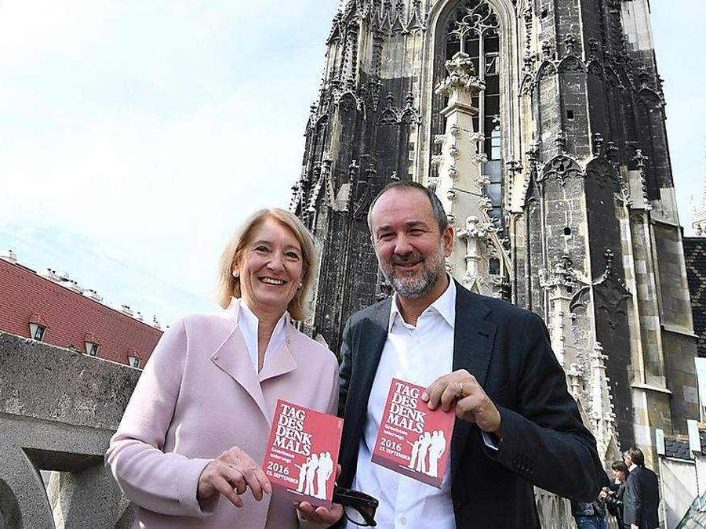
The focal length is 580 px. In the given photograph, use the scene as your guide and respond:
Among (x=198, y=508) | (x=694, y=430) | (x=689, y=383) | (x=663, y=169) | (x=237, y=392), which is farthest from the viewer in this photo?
(x=663, y=169)

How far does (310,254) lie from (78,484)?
1179 mm

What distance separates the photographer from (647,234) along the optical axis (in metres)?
13.8

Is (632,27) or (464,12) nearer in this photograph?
(632,27)

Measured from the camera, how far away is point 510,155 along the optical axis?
16942mm

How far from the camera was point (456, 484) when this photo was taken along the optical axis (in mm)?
1489

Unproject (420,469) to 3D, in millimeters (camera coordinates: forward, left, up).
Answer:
(1305, -151, -458)

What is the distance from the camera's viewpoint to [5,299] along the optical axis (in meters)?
19.8

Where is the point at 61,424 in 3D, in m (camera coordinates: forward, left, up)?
(1.79, 0.92, -0.50)

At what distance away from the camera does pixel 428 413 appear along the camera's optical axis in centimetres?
133

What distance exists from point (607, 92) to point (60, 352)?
15.9 m

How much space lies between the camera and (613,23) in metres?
16.6

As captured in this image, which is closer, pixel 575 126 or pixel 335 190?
pixel 575 126

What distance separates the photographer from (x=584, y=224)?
42.3ft

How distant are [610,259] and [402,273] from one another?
478 inches

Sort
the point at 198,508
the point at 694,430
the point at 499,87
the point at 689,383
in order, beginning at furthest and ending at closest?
the point at 499,87 → the point at 689,383 → the point at 694,430 → the point at 198,508

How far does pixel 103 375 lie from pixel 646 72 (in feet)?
61.0

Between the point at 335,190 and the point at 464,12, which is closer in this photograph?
the point at 335,190

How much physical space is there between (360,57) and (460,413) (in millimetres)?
19329

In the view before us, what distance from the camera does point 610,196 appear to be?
1354 centimetres

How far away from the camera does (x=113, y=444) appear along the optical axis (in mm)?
1316

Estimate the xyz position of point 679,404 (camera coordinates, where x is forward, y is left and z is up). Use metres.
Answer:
(12.50, -6.86, -2.95)

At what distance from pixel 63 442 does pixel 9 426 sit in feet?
0.70
